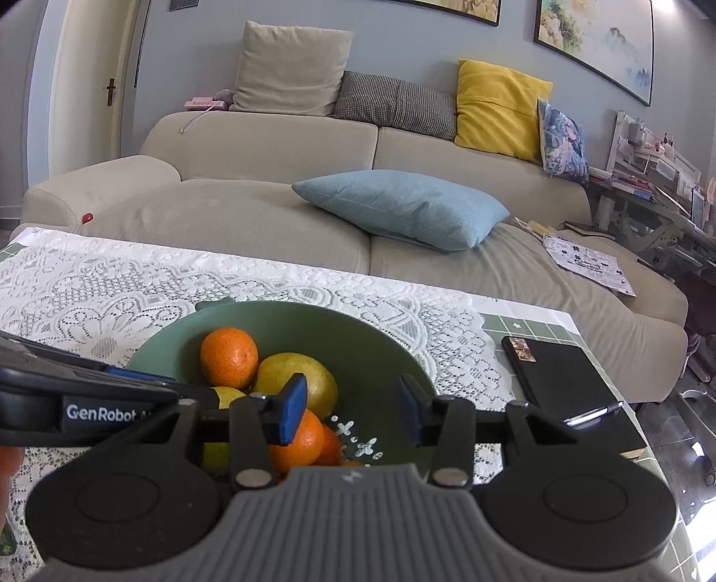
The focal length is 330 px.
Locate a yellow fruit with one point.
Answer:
(309, 381)

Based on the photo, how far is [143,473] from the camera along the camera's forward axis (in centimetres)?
5.1

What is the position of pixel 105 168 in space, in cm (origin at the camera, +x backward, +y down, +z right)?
(-83.0, -44.8, -83.0)

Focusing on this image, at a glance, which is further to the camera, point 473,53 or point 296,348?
point 473,53

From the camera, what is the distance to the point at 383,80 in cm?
113.0

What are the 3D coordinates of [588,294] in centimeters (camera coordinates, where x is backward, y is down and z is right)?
(-65.8, -1.7, 56.0)

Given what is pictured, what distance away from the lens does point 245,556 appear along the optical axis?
3.6 centimetres

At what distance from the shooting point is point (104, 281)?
1.301ft

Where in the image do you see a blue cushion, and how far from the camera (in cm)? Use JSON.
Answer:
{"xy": [403, 208], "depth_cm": 66.9}

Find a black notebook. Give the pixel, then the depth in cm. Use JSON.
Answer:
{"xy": [564, 381], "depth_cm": 33.9}

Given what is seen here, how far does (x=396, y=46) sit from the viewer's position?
1.096 metres

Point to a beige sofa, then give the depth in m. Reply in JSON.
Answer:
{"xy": [269, 211], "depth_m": 0.736}

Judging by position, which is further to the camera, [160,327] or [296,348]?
[160,327]

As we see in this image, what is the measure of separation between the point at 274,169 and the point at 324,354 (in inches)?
41.58

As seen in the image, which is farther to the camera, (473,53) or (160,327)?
(473,53)

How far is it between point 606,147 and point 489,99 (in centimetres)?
73.2

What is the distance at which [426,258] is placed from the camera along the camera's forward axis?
656 millimetres

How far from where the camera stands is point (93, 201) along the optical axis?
2.299 feet

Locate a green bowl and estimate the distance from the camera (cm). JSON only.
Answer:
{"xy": [358, 331], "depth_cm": 25.9}

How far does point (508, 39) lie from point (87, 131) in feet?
9.681

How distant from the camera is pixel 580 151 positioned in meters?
1.096

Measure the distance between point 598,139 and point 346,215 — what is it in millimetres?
1427
